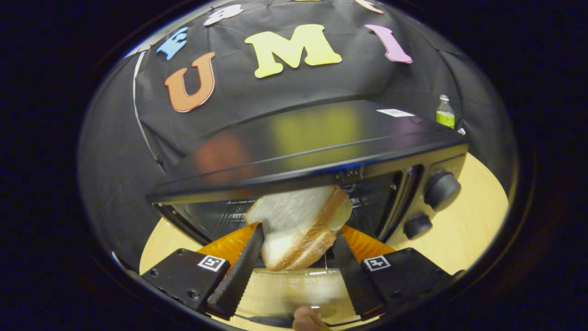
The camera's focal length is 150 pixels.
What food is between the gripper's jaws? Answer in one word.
Bread
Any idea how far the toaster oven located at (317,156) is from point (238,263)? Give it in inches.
roughly 3.9 inches
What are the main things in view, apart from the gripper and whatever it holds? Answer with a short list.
Oven, colored letters, black cloth, green bottle
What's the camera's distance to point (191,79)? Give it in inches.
Point (191,79) sits about 16.1 inches away.
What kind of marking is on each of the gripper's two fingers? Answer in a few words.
A black and white square marker
